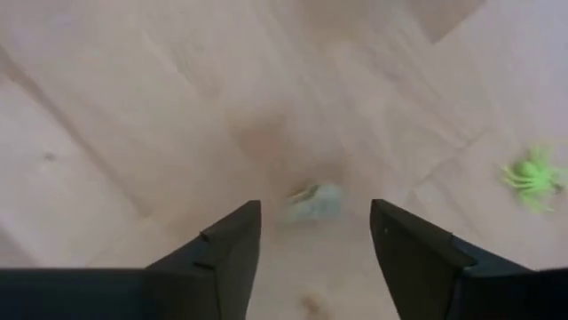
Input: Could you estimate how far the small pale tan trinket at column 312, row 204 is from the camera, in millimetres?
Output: Roughly 130mm from the viewpoint.
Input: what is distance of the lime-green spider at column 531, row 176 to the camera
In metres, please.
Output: Somewhere near 0.140m.
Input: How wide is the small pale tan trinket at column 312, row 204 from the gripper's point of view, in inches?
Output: I'd put it at 0.6in.
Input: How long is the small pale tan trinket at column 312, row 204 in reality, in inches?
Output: 1.0in or so.
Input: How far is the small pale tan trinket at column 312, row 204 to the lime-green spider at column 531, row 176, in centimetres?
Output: Roughly 10.9cm.
